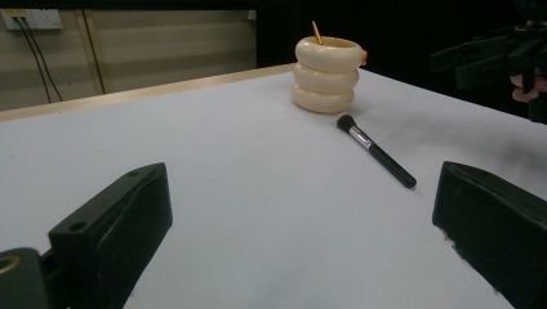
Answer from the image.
> In this picture, how far from the camera is pixel <116, 255>?
A: 62 mm
B: 31 mm
C: 8 mm
D: 16 mm
A
> What's the depth of the cream ringed holder located at <325, 72> in this frame?
A: 400 mm
B: 253 mm
A
> How much distance separates the camera from the black-handled makeup brush located at <377, 151>?
A: 333 mm
B: 180 mm
A
> Is pixel <379, 148> less than 200 mm away from where the picture was taken?
A: Yes
B: No
B
